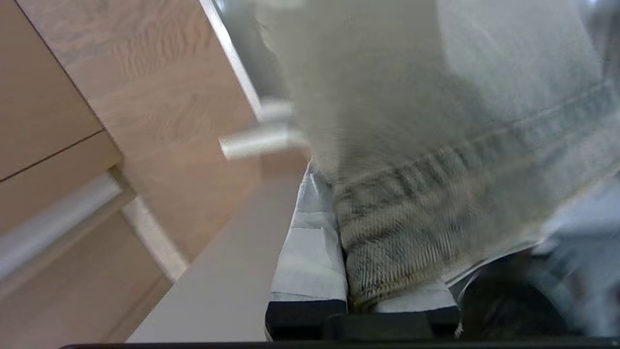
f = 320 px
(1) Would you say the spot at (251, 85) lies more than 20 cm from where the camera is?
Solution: Yes.
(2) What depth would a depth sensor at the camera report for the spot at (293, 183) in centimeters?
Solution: Approx. 115.9 cm.
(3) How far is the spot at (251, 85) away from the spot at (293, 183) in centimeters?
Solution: Approx. 77.1 cm.
